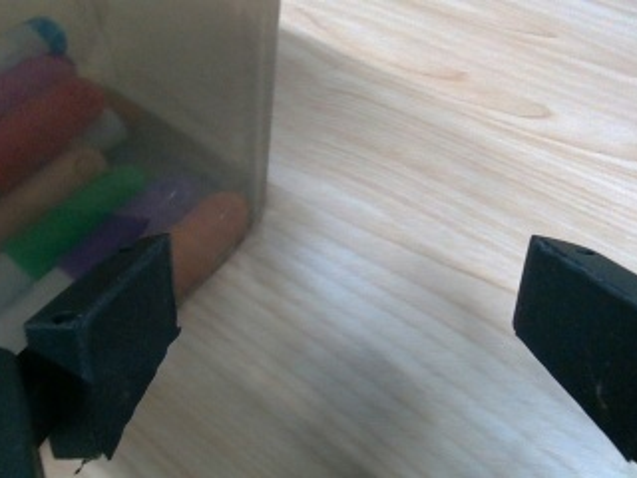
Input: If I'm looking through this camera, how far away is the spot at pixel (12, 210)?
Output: Around 131 mm.
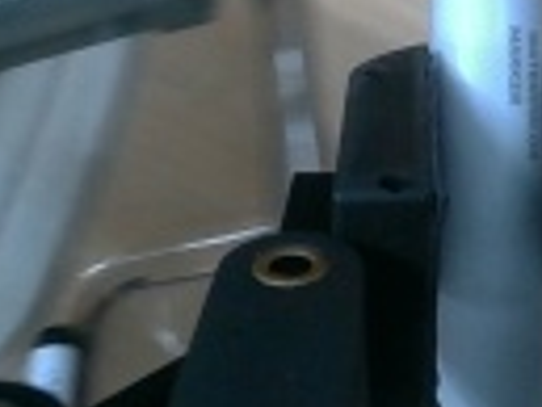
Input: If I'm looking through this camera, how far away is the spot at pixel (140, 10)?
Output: Around 257 mm.
